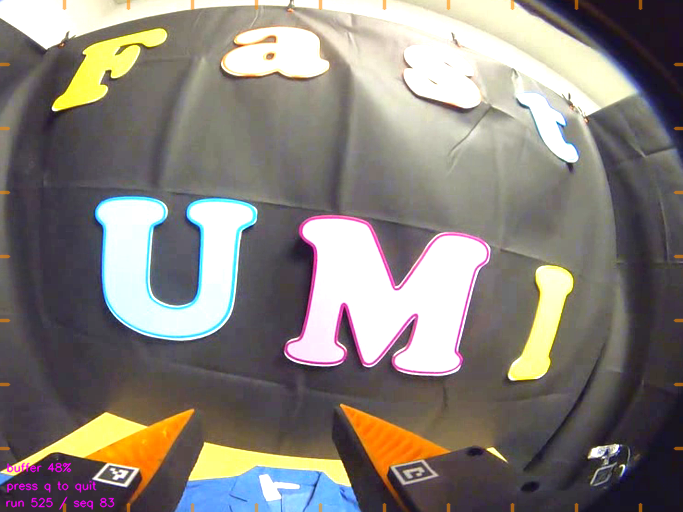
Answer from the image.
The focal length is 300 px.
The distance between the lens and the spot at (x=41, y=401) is 39 centimeters.
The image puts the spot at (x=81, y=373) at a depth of 46 centimeters.
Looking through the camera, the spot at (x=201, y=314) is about 49 centimeters away.
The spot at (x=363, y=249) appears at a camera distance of 50 centimeters.
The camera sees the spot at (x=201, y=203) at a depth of 48 centimeters.
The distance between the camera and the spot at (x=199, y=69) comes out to 48 centimeters.
